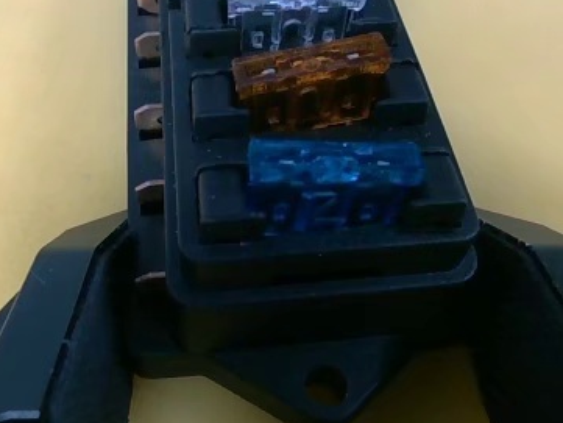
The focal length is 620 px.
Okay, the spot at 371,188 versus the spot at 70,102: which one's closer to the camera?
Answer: the spot at 371,188
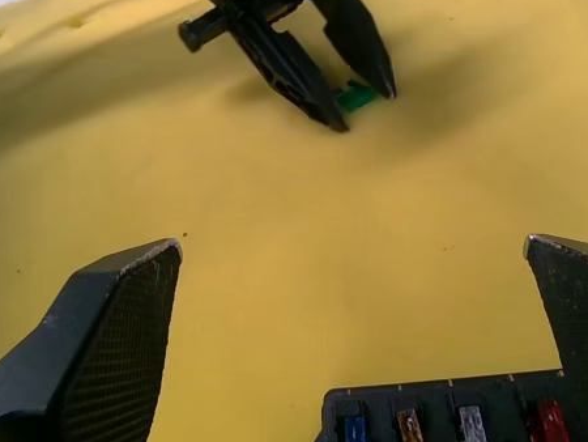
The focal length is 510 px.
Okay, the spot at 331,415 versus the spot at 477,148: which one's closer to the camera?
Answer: the spot at 331,415
